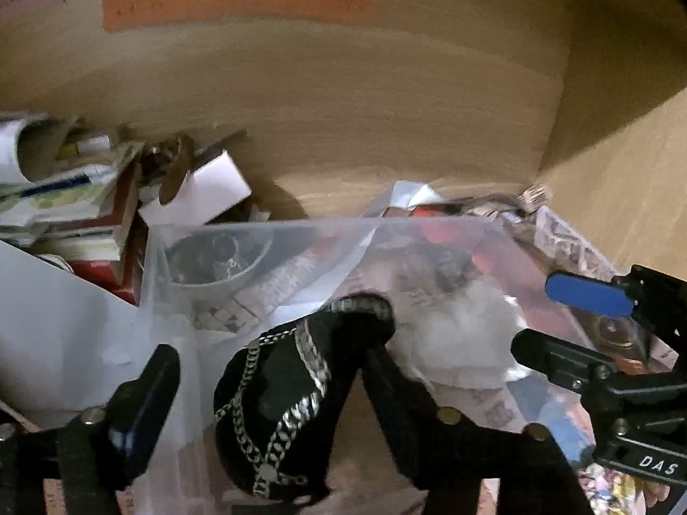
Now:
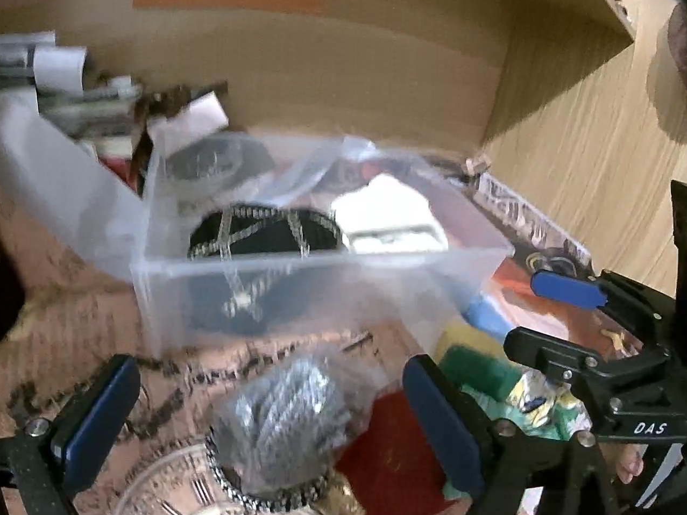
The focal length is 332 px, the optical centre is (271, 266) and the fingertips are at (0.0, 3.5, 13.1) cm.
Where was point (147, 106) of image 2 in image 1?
[138, 168]
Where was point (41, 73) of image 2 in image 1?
out of view
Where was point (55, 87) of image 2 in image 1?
out of view
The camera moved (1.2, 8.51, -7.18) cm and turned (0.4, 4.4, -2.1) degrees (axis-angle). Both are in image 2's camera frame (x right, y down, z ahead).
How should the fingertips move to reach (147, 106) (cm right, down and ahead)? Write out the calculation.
Match in image 1: (138, 168)
Lens distortion: too large to triangulate
Depth: about 26.0 cm
Right of the camera: about -11.3 cm
Down from the camera: about -14.4 cm
Offset = (right, down, depth) - fingertips = (-11.3, -14.4, 26.0) - (0.0, 3.5, 13.1) = (-11.3, -17.9, 12.9) cm
Between the fingers? no
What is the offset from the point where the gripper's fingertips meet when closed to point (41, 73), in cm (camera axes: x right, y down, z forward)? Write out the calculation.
Match in image 1: out of view, so can't triangulate
Depth: about 16.2 cm
Right of the camera: about -16.4 cm
Down from the camera: about -13.7 cm
Offset = (right, down, depth) - fingertips = (-16.4, -13.7, 16.2) - (0.0, 3.5, 13.1) = (-16.4, -17.2, 3.1) cm
Between the fingers? no
